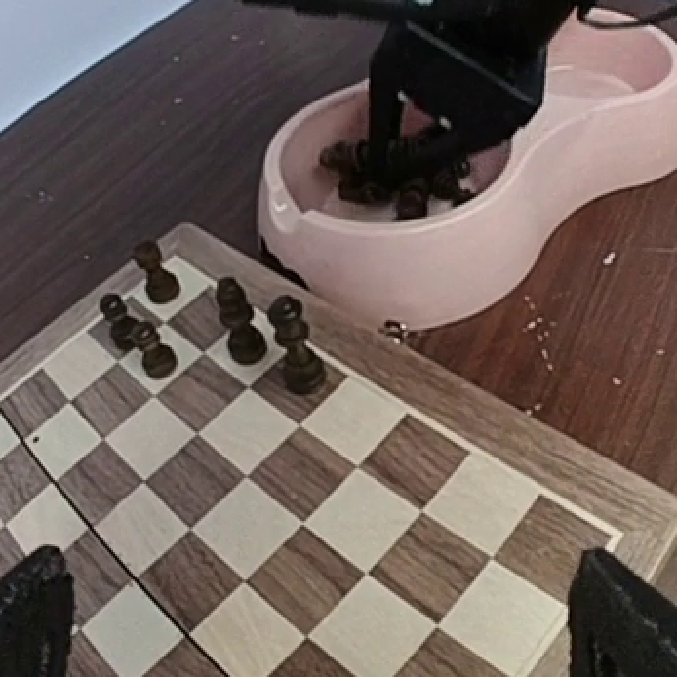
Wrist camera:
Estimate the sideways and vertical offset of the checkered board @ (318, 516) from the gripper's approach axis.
left: 0.1cm and down: 9.2cm

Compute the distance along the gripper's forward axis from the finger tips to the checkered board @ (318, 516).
10.2cm

